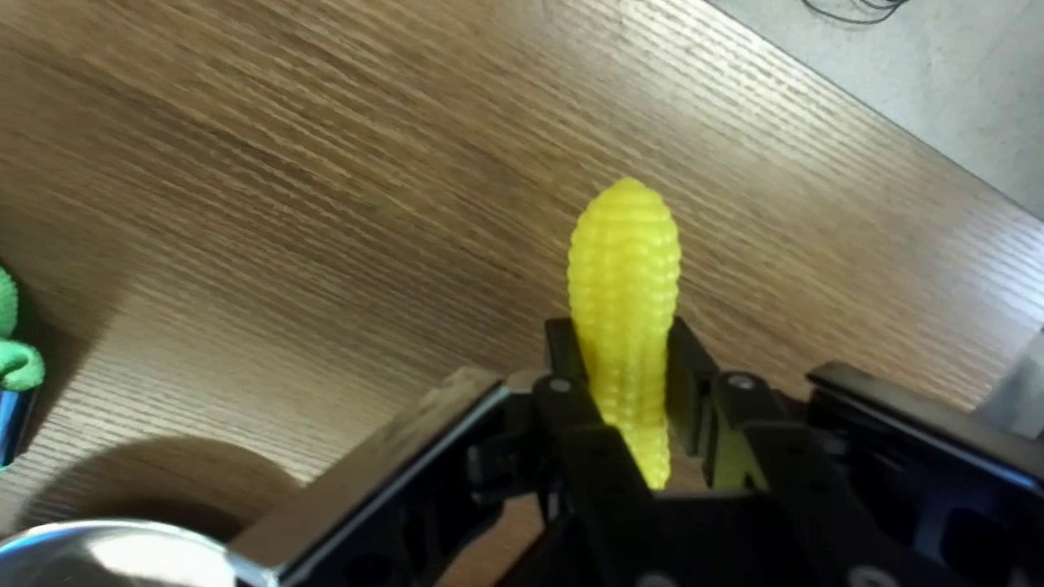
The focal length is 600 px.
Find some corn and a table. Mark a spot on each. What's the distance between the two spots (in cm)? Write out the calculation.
Corn: pixel (625, 278), depth ≈ 15.2 cm
Table: pixel (326, 270), depth ≈ 23.2 cm
Difference in the image plane ≈ 10.3 cm
Depth difference = 23.2 - 15.2 = 8.0 cm
Straight-line distance = √(difference in the image plane² + depth difference²) = √(10.3² + 8.0²) = 13.0 cm
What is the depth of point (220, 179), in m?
0.218
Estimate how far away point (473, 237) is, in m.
0.232
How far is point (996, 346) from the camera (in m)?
0.273
